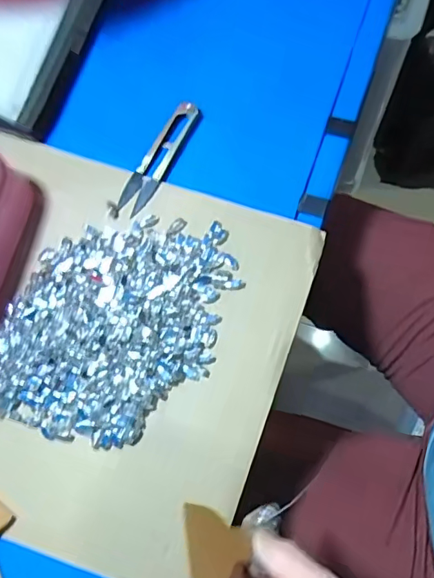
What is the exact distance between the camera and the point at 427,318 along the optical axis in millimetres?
435

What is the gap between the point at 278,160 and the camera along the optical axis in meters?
0.654

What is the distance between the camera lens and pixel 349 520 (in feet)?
1.300

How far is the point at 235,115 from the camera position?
0.613 metres

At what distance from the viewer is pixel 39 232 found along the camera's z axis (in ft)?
1.343

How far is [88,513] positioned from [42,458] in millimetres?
52

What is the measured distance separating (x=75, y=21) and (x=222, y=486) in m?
0.389

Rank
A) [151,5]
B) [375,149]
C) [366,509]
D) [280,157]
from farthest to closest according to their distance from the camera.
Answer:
[375,149]
[280,157]
[151,5]
[366,509]

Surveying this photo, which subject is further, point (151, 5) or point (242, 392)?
point (151, 5)

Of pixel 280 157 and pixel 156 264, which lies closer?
pixel 156 264

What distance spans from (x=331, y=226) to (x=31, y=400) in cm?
30.2

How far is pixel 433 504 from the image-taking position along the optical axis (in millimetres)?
368

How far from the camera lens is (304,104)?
614mm

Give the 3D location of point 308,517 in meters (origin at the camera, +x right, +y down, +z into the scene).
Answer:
(0.079, 0.198, 0.404)

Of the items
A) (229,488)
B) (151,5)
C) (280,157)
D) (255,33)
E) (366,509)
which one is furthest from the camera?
(280,157)

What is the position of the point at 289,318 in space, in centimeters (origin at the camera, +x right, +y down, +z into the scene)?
(5.5, 2.3, 36.9)

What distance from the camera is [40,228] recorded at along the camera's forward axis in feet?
1.348

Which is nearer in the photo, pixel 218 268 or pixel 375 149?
pixel 218 268

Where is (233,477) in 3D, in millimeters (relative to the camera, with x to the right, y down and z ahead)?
(12, 140, 353)

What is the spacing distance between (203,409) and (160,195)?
0.170m

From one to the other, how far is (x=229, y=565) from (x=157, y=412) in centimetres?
12.5

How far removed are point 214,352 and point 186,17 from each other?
0.349m

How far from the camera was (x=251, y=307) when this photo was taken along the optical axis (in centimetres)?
37.2
